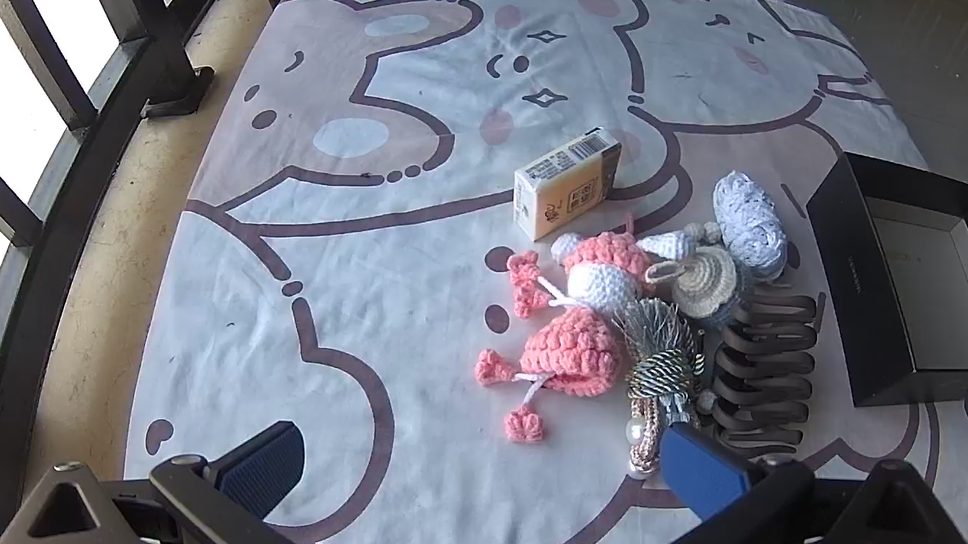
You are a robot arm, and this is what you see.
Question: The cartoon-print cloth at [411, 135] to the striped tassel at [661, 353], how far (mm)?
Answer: Best guess: 256 millimetres.

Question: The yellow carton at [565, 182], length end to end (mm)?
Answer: I'd guess 83 millimetres.

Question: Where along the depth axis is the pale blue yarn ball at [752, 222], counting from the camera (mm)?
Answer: The depth is 330 millimetres.

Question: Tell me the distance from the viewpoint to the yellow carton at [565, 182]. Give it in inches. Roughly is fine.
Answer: Maybe 13 inches.

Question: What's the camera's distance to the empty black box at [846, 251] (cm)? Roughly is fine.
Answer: The empty black box at [846, 251] sits about 32 centimetres away.

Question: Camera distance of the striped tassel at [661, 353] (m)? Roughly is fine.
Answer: It's about 0.29 metres away.

